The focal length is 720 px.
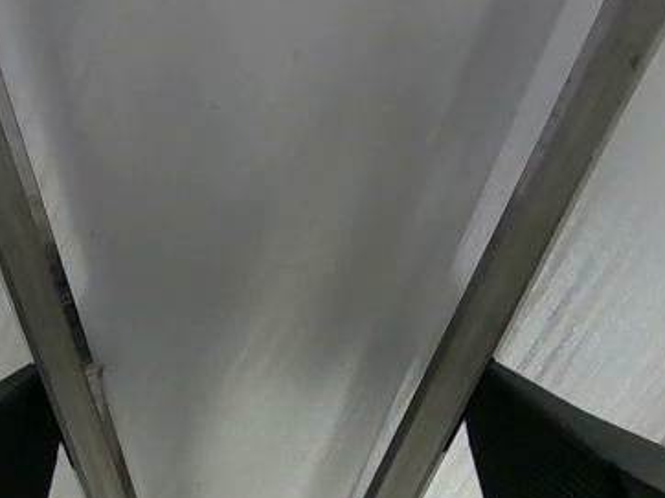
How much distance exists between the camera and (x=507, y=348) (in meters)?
0.152

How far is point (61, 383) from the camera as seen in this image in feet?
0.479

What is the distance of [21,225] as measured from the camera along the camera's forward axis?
5.33 inches

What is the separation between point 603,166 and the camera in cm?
14.0

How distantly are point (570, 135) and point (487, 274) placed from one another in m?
0.030

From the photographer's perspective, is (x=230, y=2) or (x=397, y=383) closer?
(x=230, y=2)

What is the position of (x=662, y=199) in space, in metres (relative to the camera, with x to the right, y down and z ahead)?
(0.063, -0.009, 0.143)

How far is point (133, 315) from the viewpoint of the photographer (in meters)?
0.144

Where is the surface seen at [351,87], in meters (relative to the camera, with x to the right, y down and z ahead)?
(0.003, -0.029, 0.132)

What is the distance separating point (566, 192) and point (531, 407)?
4.4 cm

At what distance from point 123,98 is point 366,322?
6.4cm

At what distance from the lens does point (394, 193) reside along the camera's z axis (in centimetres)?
13.9

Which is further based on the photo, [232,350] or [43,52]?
[232,350]

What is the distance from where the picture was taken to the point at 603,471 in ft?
0.302

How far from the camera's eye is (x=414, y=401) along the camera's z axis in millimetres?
155

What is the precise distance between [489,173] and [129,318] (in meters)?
0.076

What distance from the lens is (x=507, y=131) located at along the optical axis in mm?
137

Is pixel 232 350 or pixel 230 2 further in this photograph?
pixel 232 350

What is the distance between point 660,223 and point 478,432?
0.054 m

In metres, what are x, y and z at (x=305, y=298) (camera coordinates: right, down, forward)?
(-0.005, 0.010, 0.145)

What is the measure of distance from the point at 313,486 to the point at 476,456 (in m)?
0.038
